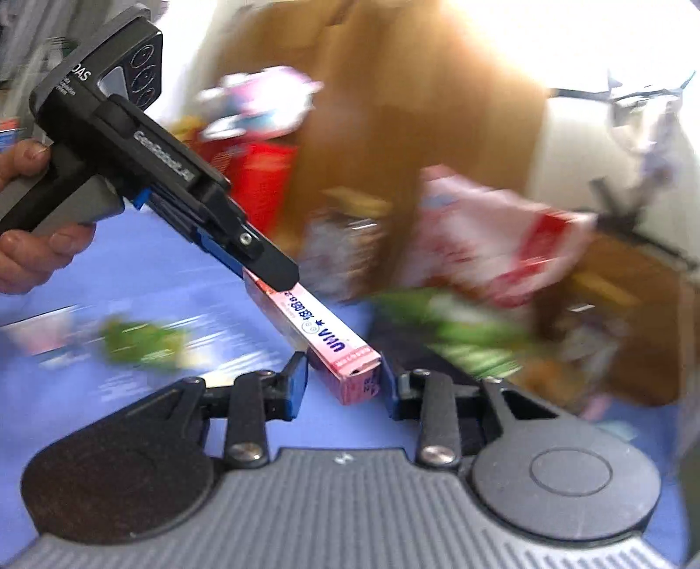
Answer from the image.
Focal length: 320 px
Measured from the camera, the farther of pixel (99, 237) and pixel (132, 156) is pixel (99, 237).
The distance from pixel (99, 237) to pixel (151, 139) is 43.1 centimeters.
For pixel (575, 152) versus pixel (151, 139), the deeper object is pixel (575, 152).
